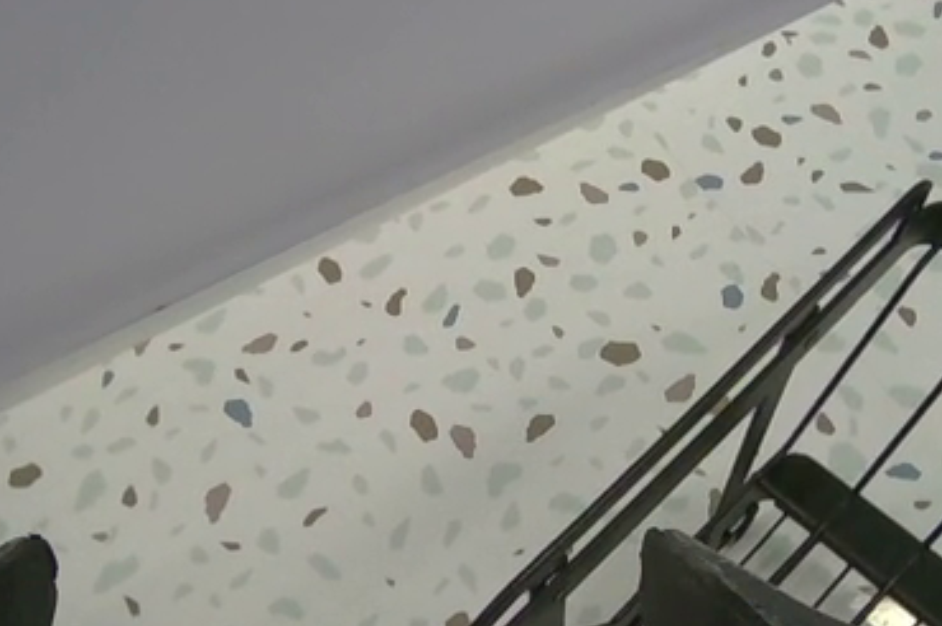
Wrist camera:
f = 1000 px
**how far in front of the tool tip is the dish rack @ (693, 454), along the approach
Reply in plain English.**
Roughly 2.6 inches ahead of the tips.

**Measure the sideways offset of the dish rack @ (693, 454) from the jaws. Reply in plain English.**
3.1 inches to the right, roughly.

